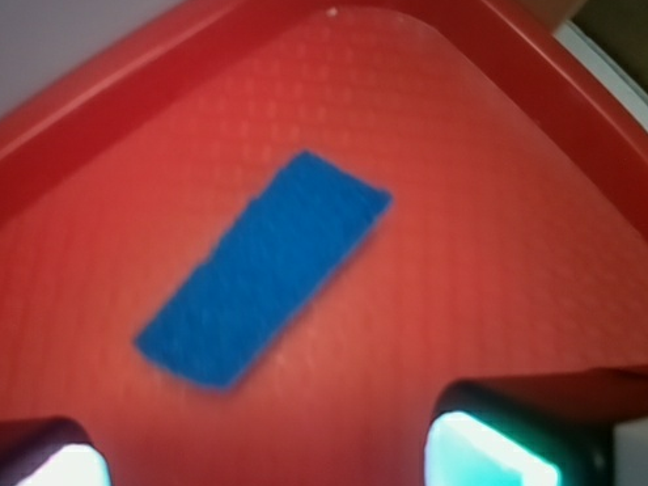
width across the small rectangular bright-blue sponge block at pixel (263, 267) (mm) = 29
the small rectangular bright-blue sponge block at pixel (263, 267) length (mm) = 72
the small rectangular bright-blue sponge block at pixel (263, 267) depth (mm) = 117
